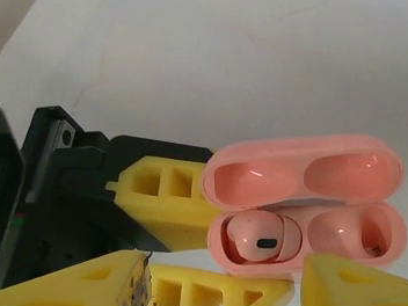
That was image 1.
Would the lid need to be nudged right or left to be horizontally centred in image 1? left
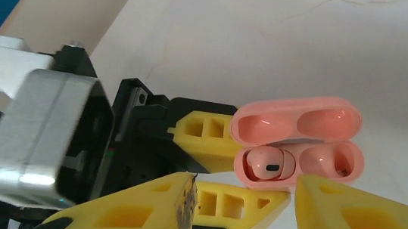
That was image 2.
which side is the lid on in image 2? right
